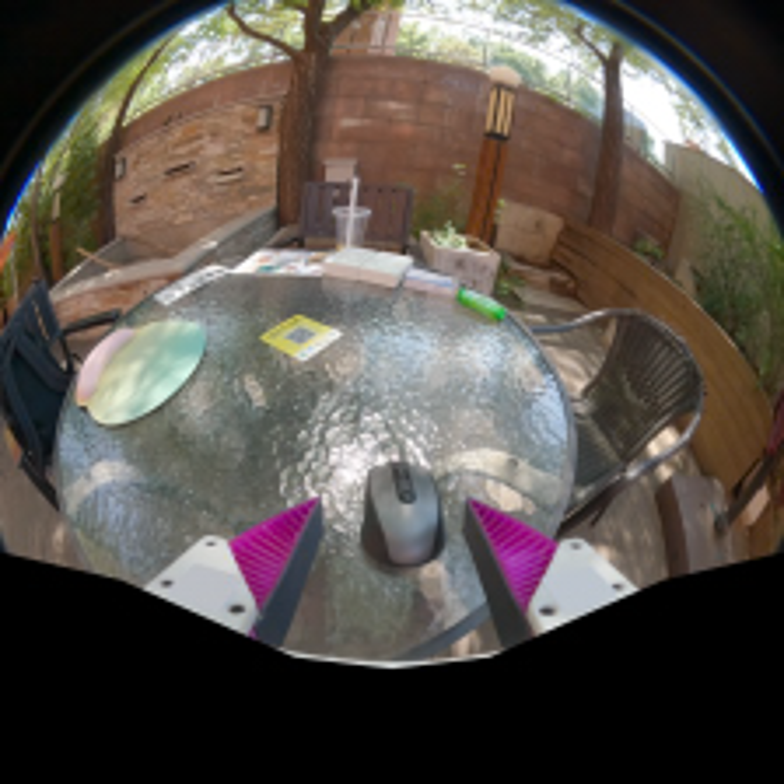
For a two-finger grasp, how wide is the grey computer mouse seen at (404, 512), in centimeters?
Approximately 5.2 cm
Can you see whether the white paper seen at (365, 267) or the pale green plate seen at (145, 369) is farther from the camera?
The white paper
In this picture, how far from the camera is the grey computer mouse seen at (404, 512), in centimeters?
Approximately 20.1 cm
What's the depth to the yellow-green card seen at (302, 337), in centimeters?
Approximately 40.3 cm
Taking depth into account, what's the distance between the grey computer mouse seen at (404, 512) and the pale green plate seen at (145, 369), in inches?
Approximately 15.1 in
